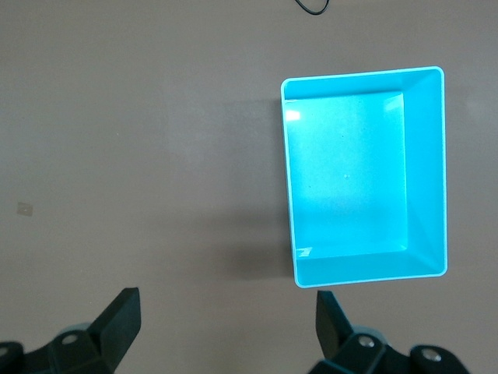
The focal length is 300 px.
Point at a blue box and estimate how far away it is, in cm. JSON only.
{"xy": [366, 159], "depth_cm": 55.0}
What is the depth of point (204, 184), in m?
0.552
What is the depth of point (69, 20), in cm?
52.1
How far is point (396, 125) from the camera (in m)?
0.543
